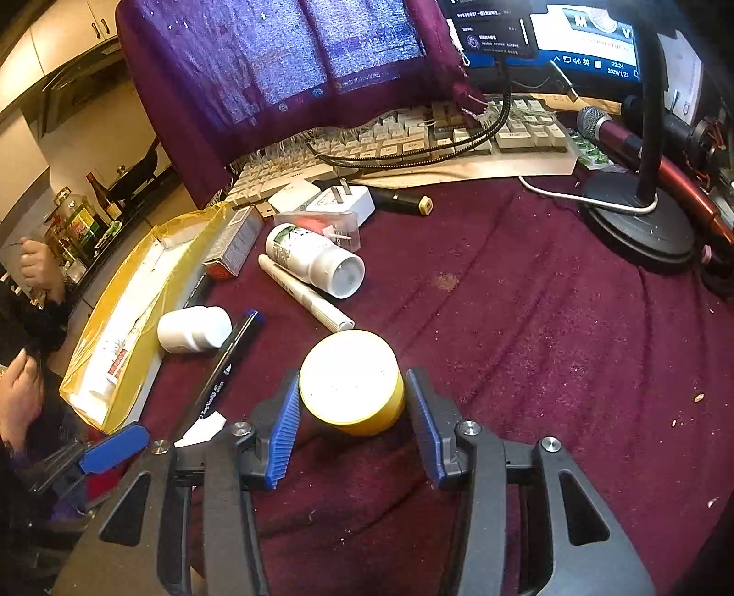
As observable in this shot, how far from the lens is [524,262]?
14.2 centimetres

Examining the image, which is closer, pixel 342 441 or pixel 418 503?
pixel 418 503

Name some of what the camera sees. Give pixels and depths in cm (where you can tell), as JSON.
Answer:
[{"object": "white charger", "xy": [340, 202], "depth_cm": 21.3}, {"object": "yellow jar", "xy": [349, 376], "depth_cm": 10.1}, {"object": "microphone", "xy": [610, 133]}, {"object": "keyboard", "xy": [413, 133], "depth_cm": 25.4}]

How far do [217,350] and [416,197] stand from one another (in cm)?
18.9

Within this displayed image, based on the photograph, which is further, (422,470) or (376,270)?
(376,270)

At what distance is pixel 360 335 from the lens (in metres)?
0.111

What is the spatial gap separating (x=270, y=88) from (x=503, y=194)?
0.980 feet

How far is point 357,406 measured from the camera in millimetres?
93

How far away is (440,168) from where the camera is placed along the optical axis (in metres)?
0.233

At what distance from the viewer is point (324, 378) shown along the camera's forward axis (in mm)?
102

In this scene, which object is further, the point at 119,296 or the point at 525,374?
the point at 119,296

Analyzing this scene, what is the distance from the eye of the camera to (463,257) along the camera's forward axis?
0.163 metres

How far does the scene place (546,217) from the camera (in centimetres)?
15.6

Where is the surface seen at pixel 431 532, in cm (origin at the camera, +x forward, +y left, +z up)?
(7.8, -3.0, -8.8)

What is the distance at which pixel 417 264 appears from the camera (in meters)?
0.173

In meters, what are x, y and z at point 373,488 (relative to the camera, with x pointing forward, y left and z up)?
(0.099, -0.008, -0.077)

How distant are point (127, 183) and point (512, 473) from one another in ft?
4.547

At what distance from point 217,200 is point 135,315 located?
20.3cm
